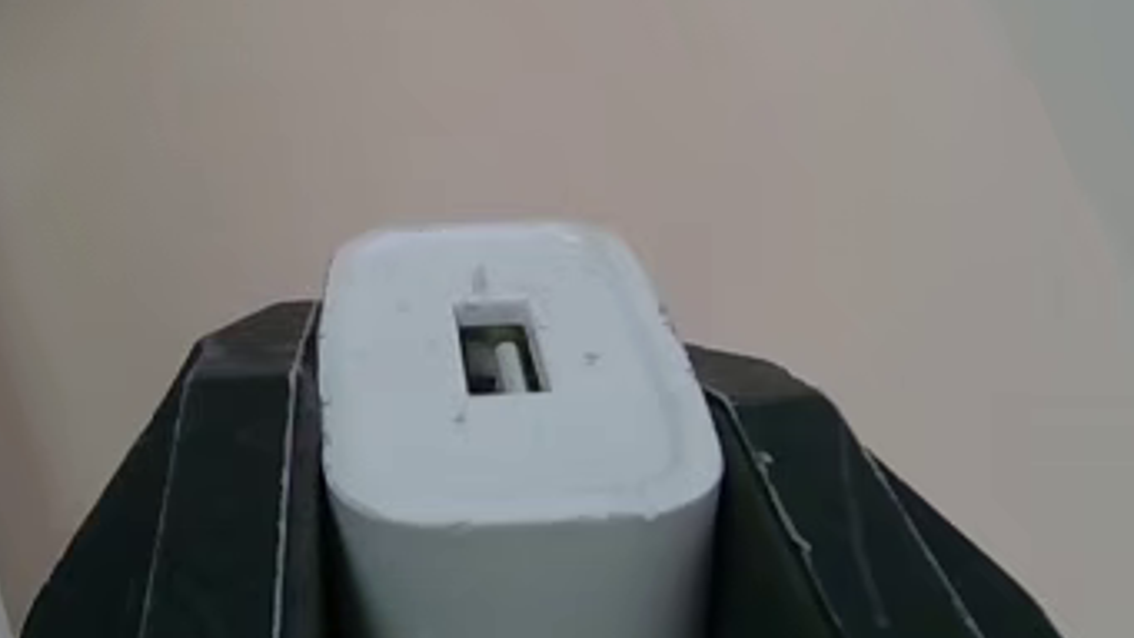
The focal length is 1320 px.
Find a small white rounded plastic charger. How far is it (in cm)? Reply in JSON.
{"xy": [520, 536], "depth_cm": 6.9}
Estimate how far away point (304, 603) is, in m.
0.063
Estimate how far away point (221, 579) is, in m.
0.064
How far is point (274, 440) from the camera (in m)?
0.075
